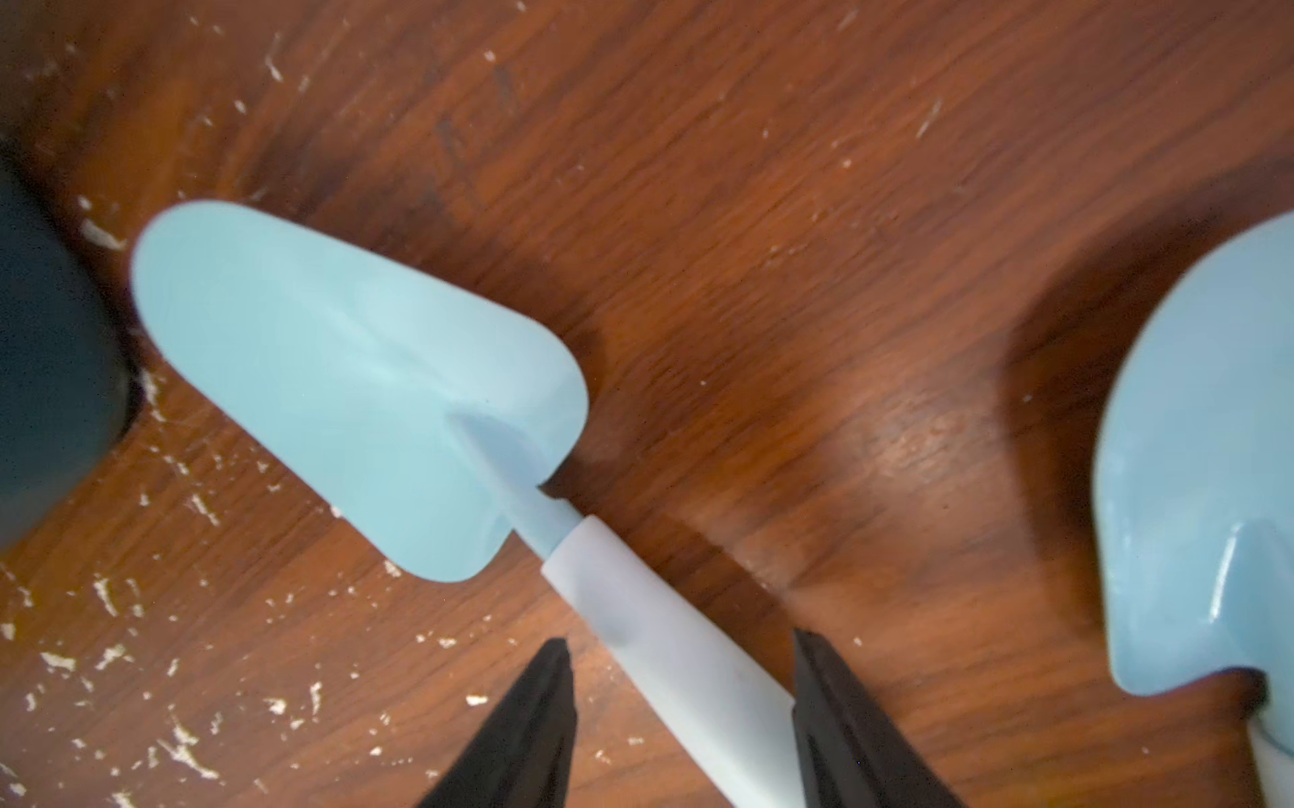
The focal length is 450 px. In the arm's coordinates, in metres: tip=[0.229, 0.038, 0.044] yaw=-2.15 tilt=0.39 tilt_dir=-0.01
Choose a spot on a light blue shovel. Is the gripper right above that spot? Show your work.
Light blue shovel: at (352, 378)
Going straight down, the gripper lands at: (687, 627)
Error right in the picture ≈ -0.090 m
Error up in the picture ≈ 0.053 m
Picture right, in the arm's axes = (cos(yaw), sin(yaw)) = (cos(-2.15), sin(-2.15)) = (-0.547, -0.837)
Picture up, in the arm's axes = (-sin(yaw), cos(yaw)) = (0.837, -0.547)
Move = error right × picture right + error up × picture up = -0.090 × (-0.547, -0.837) + 0.053 × (0.837, -0.547) = (0.094, 0.046) m
New position = tip + move = (0.229, 0.038) + (0.094, 0.046) = (0.323, 0.084) m
Length of the move = √(0.094² + 0.046²) = 0.105 m
Lined up (within 0.02 m)? 0.105 ≥ 0.02, so no
